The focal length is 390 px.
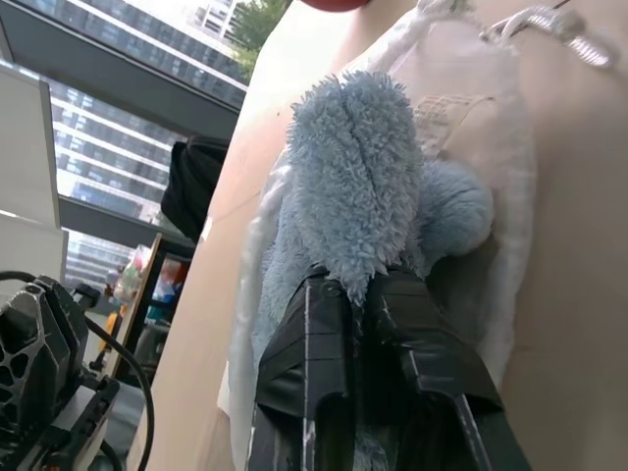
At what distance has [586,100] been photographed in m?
0.104

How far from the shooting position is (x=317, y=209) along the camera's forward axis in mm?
79

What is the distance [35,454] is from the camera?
0.150 m

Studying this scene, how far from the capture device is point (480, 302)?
10.5 cm

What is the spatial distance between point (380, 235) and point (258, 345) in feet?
0.205

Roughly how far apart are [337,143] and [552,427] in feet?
0.268

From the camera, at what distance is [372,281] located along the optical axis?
0.235ft

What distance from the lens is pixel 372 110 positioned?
0.259ft

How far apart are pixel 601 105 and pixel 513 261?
0.156 feet

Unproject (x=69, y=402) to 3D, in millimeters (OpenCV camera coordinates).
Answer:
(-100, 69, 159)

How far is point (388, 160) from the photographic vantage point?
7.9 centimetres

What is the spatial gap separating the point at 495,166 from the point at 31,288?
15.3 cm

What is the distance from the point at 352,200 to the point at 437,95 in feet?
0.252

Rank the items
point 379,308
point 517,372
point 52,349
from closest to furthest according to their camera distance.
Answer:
point 379,308 → point 517,372 → point 52,349

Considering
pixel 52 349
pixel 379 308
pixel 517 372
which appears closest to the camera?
pixel 379 308

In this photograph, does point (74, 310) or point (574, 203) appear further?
point (74, 310)

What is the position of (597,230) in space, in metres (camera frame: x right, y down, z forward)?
(0.069, -0.002, 0.092)

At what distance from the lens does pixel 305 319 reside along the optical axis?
65mm

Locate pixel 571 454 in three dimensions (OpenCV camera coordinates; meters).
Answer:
(0.058, 0.048, 0.085)

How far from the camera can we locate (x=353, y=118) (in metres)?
0.078

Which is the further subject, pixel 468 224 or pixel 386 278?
pixel 468 224

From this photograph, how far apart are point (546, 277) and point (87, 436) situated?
0.598 ft

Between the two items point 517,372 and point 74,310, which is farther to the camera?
point 74,310
